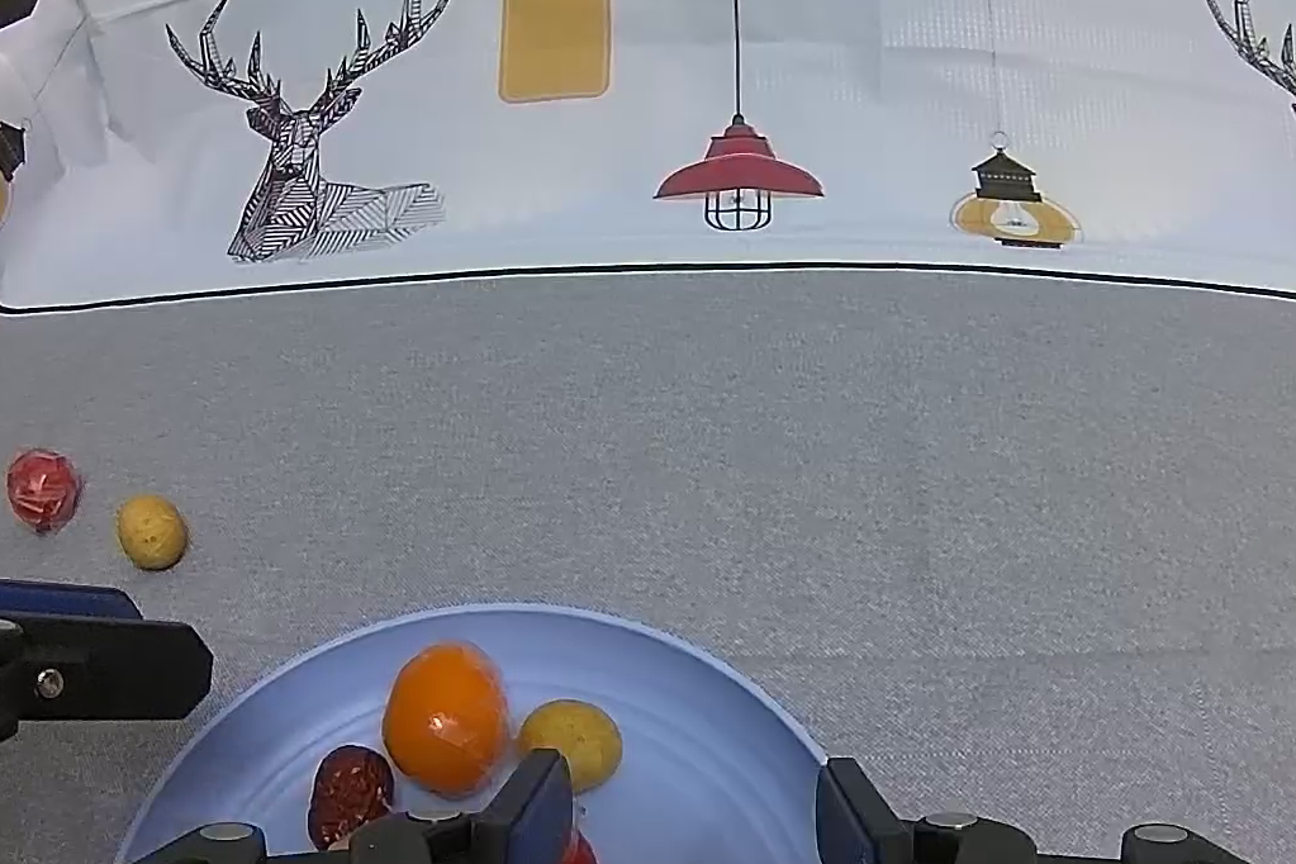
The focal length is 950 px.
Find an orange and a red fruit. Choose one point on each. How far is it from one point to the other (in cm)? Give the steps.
Orange: pixel (446, 708), depth ~ 23.9 cm
Red fruit: pixel (355, 782), depth ~ 23.8 cm
Gap in the image plane ~ 3.3 cm
Depth gap = 23.9 - 23.8 = 0.1 cm
Total distance = sqrt(gap in the image plane**2 + depth gap**2) = sqrt(3.3**2 + 0.1**2) = 3.3 cm
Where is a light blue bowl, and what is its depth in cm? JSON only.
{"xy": [706, 816], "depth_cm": 24.0}
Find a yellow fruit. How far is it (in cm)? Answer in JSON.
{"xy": [150, 525], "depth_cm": 30.4}
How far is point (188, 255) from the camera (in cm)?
45.4
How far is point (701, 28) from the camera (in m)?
0.448
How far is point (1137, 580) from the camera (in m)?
0.290
